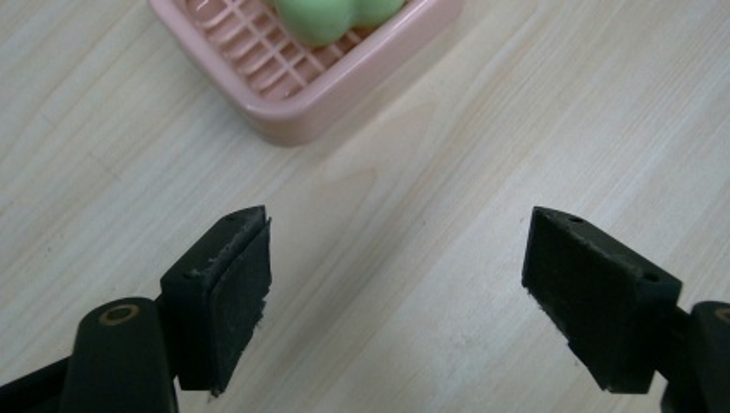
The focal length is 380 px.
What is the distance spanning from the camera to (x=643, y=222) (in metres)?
0.17

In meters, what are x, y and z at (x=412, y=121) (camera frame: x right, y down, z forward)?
(0.022, -0.039, 0.172)

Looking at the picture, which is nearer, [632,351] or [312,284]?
[632,351]

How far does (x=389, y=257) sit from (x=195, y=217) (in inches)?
3.45

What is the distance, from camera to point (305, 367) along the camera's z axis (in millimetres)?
162

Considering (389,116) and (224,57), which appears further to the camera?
(389,116)

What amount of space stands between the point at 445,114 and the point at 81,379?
0.16 metres

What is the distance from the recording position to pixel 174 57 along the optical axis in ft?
0.55

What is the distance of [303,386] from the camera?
0.16 m

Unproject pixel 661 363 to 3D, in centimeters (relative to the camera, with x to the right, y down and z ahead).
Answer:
(5.3, 2.8, 6.6)

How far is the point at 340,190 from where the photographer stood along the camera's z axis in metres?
0.17

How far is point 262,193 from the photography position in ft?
0.55

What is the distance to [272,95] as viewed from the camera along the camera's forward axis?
0.15 metres

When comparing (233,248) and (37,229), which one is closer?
(233,248)

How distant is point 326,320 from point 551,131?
0.14 m

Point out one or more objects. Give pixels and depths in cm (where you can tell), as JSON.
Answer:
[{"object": "soap", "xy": [333, 16]}, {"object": "dish", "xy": [259, 69], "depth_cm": 15.4}]

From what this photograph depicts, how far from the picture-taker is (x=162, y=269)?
0.16 m

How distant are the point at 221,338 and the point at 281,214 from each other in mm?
100
